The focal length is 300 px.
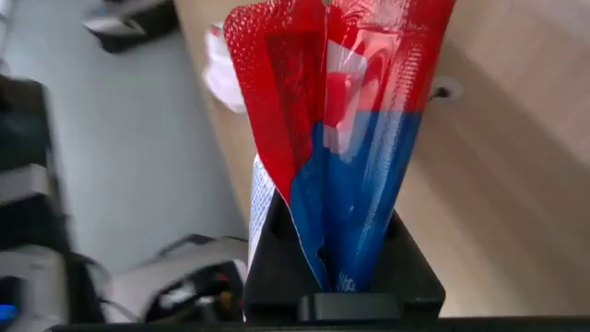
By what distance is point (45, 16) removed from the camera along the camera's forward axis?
89.02 inches

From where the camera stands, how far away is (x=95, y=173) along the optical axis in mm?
1452

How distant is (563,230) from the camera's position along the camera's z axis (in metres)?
0.389

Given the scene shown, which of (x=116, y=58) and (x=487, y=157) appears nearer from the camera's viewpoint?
(x=487, y=157)

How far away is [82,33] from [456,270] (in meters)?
2.618

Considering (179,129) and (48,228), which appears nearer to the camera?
(48,228)

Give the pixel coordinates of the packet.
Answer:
(350,138)

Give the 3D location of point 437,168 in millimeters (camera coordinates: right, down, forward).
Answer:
(214, 6, 454)

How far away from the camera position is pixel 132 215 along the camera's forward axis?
131.9 centimetres

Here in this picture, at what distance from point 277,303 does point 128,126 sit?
177.2 centimetres

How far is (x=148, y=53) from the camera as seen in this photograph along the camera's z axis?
74.11 inches

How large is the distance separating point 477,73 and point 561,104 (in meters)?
0.144

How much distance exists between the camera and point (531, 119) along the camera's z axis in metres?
0.472

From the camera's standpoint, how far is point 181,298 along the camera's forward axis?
900 mm

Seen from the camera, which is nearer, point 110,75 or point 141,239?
point 141,239

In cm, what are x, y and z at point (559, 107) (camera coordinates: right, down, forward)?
(37.8, -8.2, 43.0)

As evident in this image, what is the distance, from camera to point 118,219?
1316 millimetres

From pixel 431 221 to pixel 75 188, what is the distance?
1.597 meters
